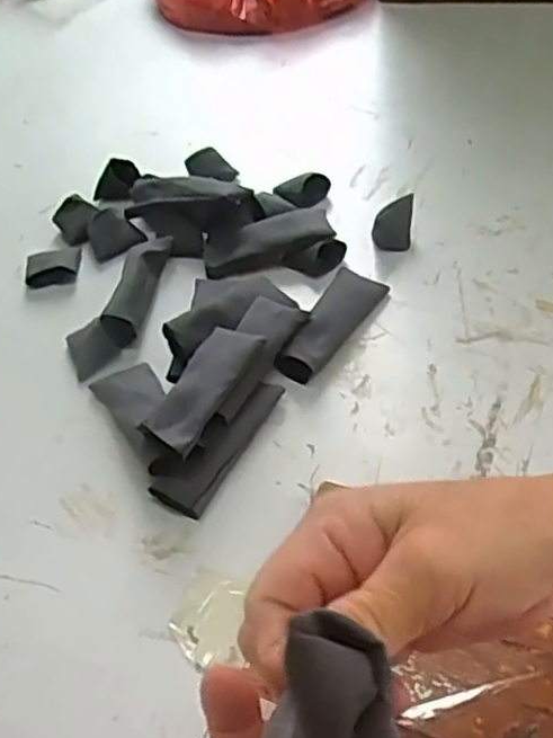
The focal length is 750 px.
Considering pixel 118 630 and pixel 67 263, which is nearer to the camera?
pixel 118 630

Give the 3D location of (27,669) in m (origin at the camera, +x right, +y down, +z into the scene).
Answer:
(-0.138, 0.168, 0.431)

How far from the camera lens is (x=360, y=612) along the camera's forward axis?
21.8 centimetres

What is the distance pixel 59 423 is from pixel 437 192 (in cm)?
36.2

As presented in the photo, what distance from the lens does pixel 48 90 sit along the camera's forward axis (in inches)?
32.67

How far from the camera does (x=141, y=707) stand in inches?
16.10

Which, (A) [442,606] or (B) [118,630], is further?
(B) [118,630]

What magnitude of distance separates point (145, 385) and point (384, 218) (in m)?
0.23

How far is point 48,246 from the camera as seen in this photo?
2.146ft

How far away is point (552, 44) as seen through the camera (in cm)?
76.9

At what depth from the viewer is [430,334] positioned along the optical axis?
0.55 metres

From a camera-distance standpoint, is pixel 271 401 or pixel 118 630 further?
pixel 271 401

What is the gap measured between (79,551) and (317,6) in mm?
656

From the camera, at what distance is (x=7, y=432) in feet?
1.77

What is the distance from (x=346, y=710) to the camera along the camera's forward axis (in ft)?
0.51

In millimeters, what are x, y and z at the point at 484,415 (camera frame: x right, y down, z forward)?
(141, 31, 502)

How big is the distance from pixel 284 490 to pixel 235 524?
0.04 metres

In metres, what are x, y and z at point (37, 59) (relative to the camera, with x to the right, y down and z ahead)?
(-0.269, -0.350, 0.867)

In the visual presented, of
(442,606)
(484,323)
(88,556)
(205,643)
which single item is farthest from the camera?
(484,323)

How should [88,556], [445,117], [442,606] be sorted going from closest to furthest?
1. [442,606]
2. [88,556]
3. [445,117]

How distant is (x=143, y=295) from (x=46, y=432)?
0.13m

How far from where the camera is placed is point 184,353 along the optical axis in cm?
52.5

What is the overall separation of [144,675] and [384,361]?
0.849ft
